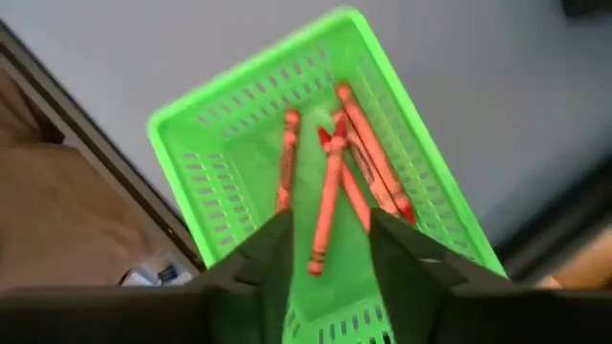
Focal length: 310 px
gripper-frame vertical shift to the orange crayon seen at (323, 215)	1.4 inches down.
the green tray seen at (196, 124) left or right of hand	Left.
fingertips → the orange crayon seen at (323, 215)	3.0 inches.
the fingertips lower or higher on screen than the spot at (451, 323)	Higher.
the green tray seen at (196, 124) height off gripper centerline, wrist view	0.8 inches up.
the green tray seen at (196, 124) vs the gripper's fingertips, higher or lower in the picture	Higher.
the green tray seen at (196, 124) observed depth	6.5 inches.
